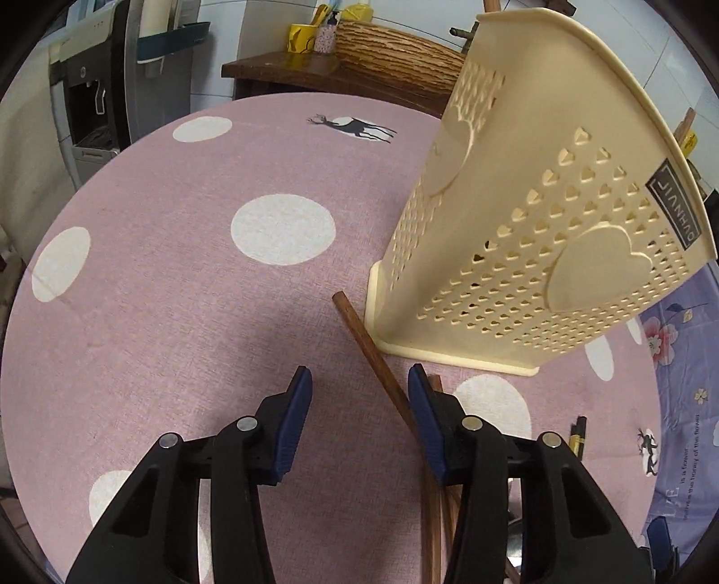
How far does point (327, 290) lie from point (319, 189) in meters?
0.096

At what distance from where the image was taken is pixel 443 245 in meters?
0.082

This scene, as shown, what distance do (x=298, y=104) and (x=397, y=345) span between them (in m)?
0.344

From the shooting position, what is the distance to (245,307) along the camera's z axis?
139 mm

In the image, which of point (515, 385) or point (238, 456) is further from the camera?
point (515, 385)

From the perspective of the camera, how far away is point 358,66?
0.444m

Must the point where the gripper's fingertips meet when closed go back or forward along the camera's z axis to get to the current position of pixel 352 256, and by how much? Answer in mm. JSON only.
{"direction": "forward", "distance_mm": 46}

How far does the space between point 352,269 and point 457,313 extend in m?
0.079

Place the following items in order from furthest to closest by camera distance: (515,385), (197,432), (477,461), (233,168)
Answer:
(233,168), (515,385), (197,432), (477,461)

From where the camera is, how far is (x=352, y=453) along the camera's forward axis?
11.5cm

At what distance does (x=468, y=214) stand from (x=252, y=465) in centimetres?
9.3

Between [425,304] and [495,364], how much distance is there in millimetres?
83

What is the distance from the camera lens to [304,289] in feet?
0.505

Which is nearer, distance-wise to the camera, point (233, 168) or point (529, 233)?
point (529, 233)

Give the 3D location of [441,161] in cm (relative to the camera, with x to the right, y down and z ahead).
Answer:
(2.8, -4.9, 8.4)

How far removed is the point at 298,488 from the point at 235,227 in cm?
15.7

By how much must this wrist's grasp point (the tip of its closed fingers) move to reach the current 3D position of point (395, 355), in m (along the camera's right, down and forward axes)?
(0.019, -0.006, 0.016)

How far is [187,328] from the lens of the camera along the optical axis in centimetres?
12.3

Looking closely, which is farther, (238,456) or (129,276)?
(129,276)

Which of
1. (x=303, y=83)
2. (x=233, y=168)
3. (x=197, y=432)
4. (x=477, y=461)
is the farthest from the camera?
(x=303, y=83)

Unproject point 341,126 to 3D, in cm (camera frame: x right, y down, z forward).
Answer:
(-2.3, -20.8, 28.1)

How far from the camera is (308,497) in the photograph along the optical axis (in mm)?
99

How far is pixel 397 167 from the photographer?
10.10 inches

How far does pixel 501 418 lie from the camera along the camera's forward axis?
5.63 inches

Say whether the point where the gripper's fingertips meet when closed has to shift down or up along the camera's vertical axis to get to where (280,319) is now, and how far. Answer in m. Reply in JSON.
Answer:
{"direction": "up", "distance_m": 0.025}

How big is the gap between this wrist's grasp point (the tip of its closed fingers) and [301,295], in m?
0.054

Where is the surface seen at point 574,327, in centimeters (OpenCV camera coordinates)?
(11.0, 1.3, 11.0)
